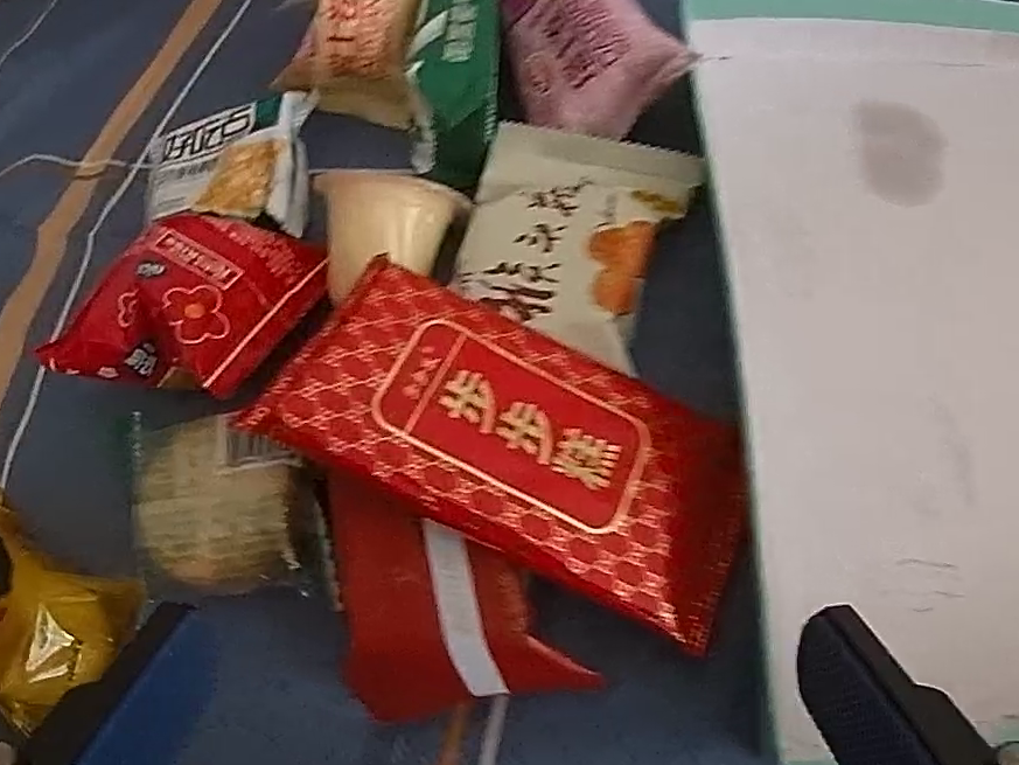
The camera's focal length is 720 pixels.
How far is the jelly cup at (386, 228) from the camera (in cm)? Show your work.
Actual size: about 4.2 cm
Endpoints: (324, 239), (472, 215)
Size in pixels = sqrt((472 - 324)^2 + (239 - 215)^2) = 150 px
Depth = focal length * actual size / size in pixels = 720 * 4.2 / 150 = 20.2 cm
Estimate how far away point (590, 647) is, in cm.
16.2
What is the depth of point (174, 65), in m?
0.30
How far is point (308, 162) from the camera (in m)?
0.25
